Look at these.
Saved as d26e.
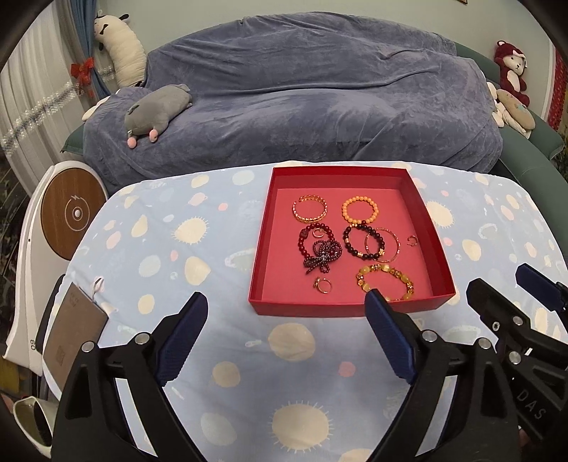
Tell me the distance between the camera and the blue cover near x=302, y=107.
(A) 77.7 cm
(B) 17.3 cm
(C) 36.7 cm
(A) 77.7 cm
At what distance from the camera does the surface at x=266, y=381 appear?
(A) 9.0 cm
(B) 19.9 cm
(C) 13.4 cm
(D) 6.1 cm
(B) 19.9 cm
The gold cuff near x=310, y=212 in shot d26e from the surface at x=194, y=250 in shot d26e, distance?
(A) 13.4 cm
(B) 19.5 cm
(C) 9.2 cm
(B) 19.5 cm
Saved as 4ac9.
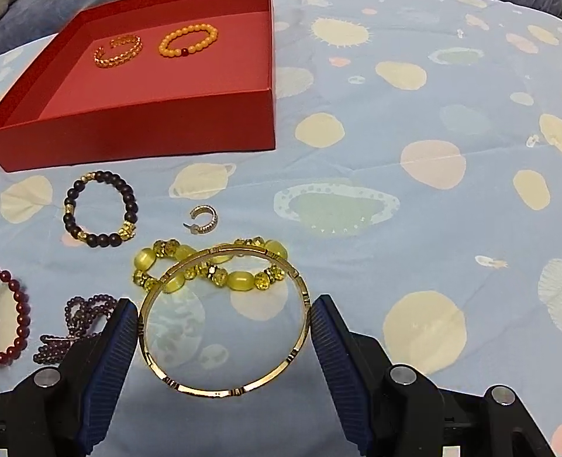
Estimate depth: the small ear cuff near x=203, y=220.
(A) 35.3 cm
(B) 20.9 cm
(B) 20.9 cm
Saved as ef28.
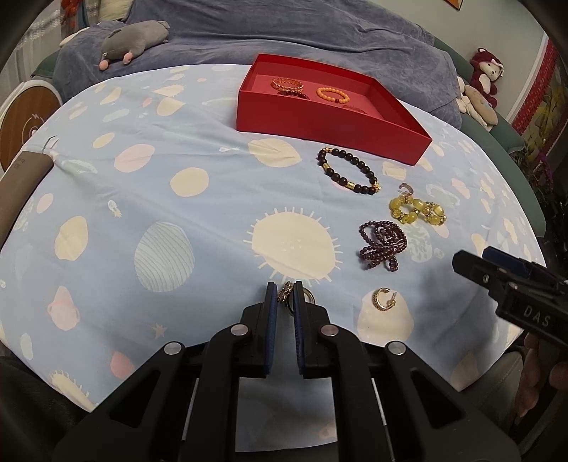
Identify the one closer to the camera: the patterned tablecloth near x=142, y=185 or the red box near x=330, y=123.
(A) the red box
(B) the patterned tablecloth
(B) the patterned tablecloth
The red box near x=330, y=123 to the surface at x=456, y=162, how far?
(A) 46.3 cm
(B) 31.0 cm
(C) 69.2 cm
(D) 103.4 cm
(B) 31.0 cm
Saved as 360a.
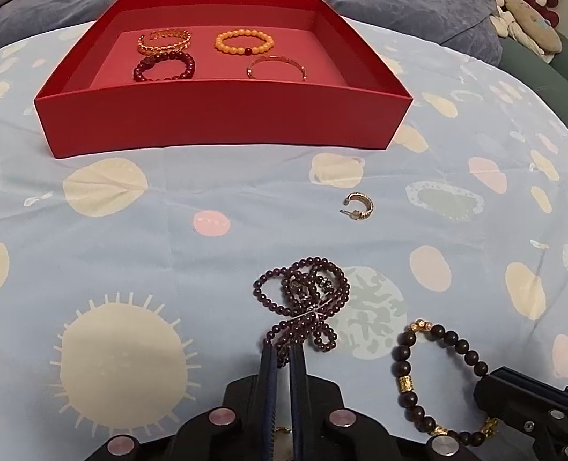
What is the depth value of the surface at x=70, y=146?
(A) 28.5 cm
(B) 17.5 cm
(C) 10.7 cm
(B) 17.5 cm
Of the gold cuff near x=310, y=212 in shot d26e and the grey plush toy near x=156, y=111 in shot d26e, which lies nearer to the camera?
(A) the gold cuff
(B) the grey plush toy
(A) the gold cuff
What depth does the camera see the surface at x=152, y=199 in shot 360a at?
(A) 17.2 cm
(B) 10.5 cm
(A) 17.2 cm
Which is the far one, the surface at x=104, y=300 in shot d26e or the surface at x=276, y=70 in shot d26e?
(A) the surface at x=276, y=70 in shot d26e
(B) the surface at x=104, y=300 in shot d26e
(A) the surface at x=276, y=70 in shot d26e
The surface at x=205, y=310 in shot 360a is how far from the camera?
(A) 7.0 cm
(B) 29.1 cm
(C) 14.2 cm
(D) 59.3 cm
(C) 14.2 cm
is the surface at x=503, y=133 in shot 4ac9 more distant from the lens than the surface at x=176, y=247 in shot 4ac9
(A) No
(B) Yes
(B) Yes
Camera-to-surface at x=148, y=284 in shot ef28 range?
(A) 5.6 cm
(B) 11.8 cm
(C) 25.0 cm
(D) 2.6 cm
(B) 11.8 cm
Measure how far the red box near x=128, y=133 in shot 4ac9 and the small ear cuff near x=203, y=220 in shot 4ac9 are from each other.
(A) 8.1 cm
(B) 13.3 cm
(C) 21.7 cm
(A) 8.1 cm
